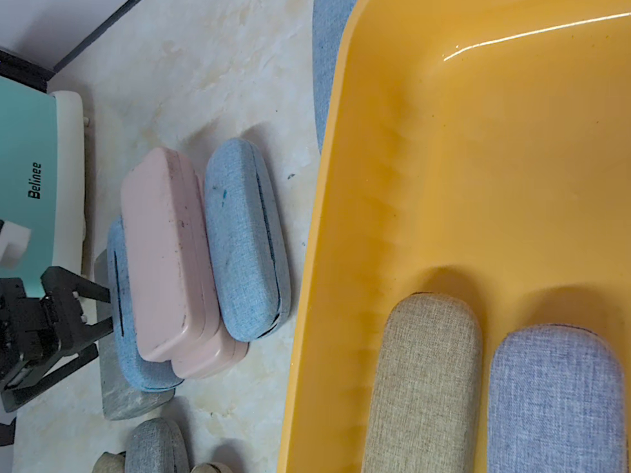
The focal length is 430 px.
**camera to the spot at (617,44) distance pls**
about 214 mm

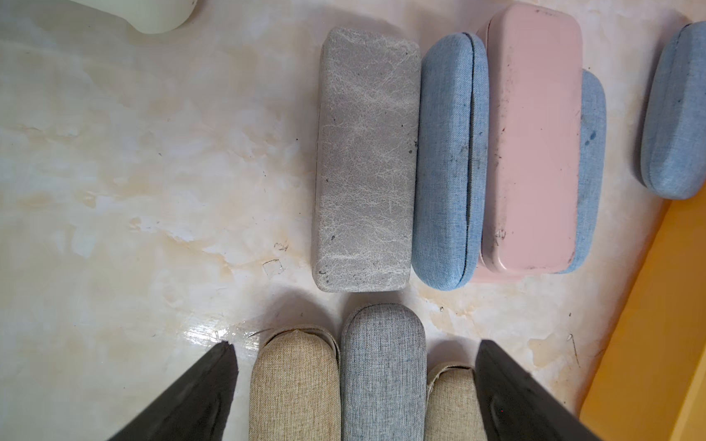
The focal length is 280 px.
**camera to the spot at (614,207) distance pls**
about 273 mm

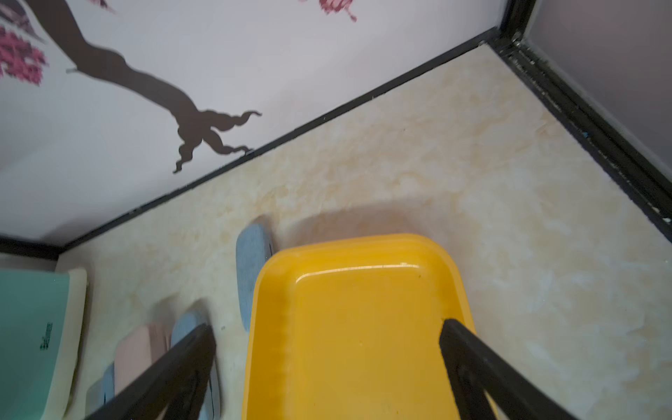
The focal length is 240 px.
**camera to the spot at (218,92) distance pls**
about 439 mm

